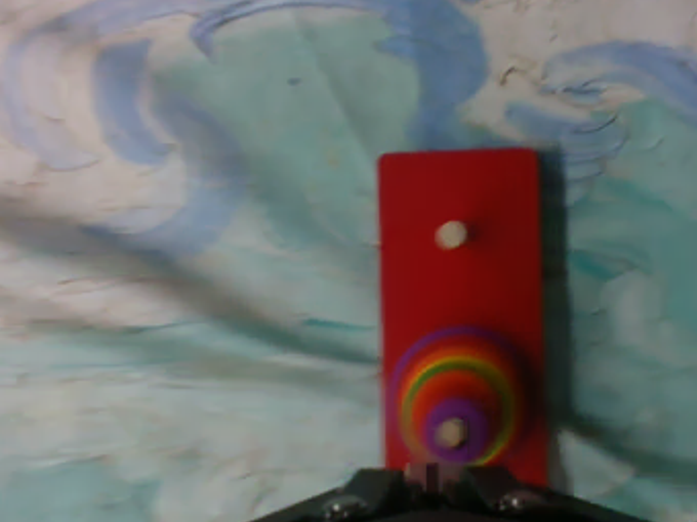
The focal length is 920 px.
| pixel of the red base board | (460,320) |
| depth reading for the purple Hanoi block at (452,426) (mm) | 270 |
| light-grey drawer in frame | no |
